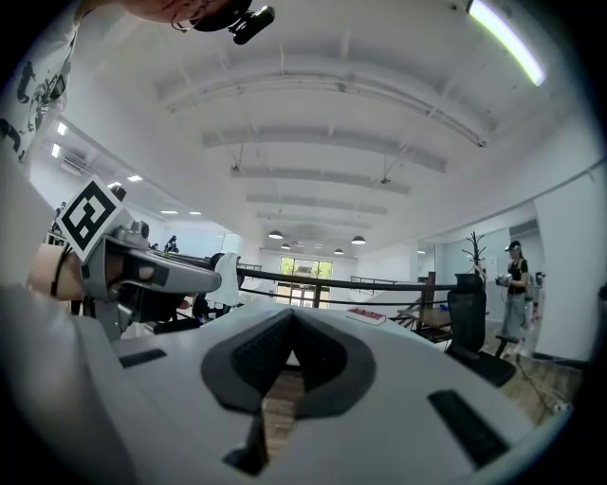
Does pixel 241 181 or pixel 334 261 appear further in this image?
pixel 334 261

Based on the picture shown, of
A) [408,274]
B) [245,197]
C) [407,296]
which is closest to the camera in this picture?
[407,296]

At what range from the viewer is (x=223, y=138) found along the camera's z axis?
2.46 meters

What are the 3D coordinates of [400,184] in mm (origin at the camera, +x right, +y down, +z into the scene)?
(2957, -1647, 3502)

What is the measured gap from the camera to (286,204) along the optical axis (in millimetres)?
5226

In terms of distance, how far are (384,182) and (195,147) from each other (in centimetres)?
421.7

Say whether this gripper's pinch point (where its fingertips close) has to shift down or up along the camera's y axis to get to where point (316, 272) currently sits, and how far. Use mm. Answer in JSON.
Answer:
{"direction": "down", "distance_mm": 1475}

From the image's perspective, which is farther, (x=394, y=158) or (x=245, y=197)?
(x=245, y=197)

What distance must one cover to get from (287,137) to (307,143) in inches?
16.67

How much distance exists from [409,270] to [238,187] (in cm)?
635.9

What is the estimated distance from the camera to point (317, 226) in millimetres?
6796

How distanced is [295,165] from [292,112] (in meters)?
1.55

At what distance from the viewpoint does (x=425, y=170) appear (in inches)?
105.16

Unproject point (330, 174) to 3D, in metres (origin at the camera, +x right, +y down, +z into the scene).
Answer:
(0.892, -1.865, 3.786)

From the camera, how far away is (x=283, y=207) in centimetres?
570.3

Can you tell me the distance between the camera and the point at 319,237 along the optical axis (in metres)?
6.97

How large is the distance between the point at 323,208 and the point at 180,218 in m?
6.00

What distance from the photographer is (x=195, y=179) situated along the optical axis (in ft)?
9.53

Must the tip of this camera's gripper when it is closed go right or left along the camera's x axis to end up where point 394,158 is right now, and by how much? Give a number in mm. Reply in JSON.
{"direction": "right", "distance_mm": 2192}

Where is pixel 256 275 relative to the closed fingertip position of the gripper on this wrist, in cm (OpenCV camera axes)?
(-45.9, 32.7, 141.9)

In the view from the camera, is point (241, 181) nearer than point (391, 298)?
No

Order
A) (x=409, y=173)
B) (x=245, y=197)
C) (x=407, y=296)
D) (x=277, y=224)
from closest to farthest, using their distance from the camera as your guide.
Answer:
(x=407, y=296) → (x=409, y=173) → (x=245, y=197) → (x=277, y=224)

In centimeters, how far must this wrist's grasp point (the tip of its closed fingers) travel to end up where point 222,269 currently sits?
137.6

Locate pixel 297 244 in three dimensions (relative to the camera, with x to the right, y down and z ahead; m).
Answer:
(-0.077, 0.201, 7.031)

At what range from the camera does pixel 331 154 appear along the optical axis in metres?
3.02

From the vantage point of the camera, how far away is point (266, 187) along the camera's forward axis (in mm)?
4619

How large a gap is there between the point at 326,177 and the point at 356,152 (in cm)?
114.0
